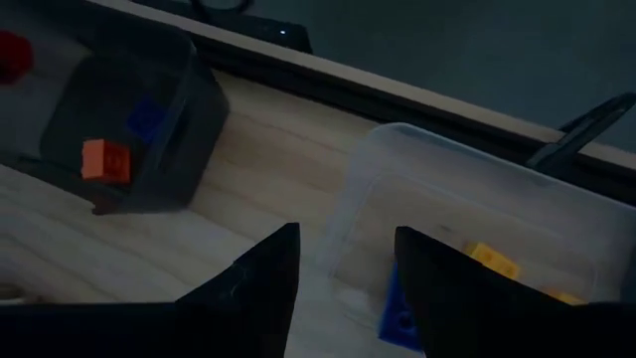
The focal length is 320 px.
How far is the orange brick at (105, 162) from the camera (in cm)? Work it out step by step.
Actual span: about 3.5 cm
Endpoints: (105, 182), (107, 141)
Span in the image = sqrt((107 - 105)^2 + (182 - 141)^2) = 41 px
Depth = focal length * actual span / span in the image = 320 * 3.5 / 41 = 27.3 cm
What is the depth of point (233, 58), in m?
0.292
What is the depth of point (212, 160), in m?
0.292
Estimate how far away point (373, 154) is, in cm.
27.1
